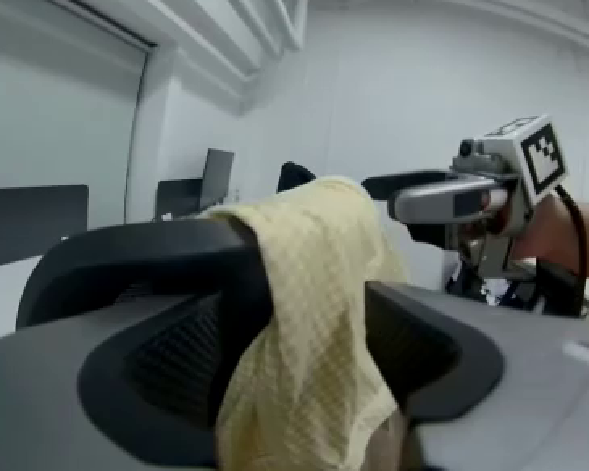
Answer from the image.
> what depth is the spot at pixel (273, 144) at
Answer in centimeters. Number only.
206.9
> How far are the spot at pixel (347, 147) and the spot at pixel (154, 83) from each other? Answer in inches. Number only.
60.8
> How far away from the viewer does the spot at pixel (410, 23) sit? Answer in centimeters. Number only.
152.5
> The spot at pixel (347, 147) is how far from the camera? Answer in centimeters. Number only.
194.7
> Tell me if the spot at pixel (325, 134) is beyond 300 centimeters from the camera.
No
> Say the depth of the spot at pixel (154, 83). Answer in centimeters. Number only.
107.8
